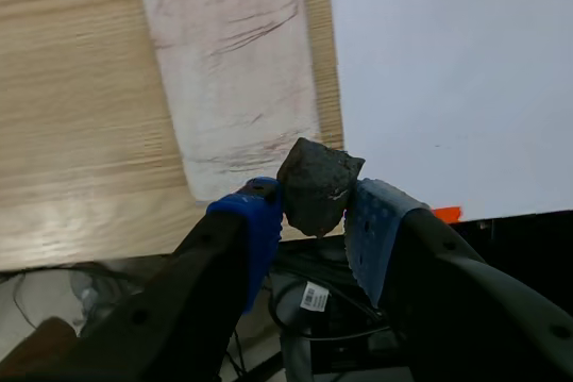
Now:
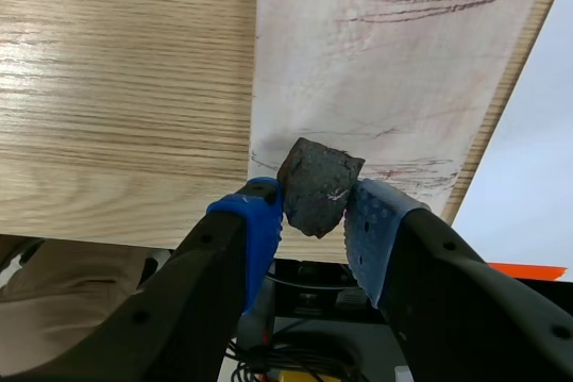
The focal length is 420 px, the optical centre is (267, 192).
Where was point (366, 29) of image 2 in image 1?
[219, 58]
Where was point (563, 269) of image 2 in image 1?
[458, 208]
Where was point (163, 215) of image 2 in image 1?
[147, 225]
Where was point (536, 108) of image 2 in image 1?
[361, 84]
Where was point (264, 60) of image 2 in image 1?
[170, 91]
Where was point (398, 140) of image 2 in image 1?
[268, 122]
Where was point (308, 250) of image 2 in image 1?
hidden
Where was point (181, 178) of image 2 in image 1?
[151, 192]
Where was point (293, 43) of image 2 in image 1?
[183, 76]
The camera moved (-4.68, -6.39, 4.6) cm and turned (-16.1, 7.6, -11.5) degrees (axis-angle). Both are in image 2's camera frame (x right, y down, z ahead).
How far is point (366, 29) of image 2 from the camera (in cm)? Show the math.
Match in image 1: (219, 58)
Lens distortion: small
With the camera's turn undone = (219, 58) rotated by (16.1, -7.6, 11.5) degrees = (196, -108)
Parallax in x = 196 - 366 = -170 px
Pixels from centre = 196 - 267 = -71 px
Depth = (focal length · move right - pixels from centre · move ahead) / parallax = (420 · (-4.68) - (-71) · 4.6) / (-170) = (-1965.6 - (-326.6)) / (-170) = -1639 / (-170) = 9.6 cm
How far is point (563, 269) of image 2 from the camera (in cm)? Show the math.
Match in image 1: (458, 208)
Lens distortion: small
With the camera's turn undone = (458, 208) rotated by (16.1, -7.6, 11.5) degrees = (402, 122)
Parallax in x = 402 - 563 = -161 px
Pixels from centre = 402 - 267 = 135 px
Depth = (focal length · move right - pixels from centre · move ahead) / parallax = (420 · (-4.68) - 135 · 4.6) / (-161) = (-1965.6 - 621) / (-161) = -2586.6 / (-161) = 16.1 cm
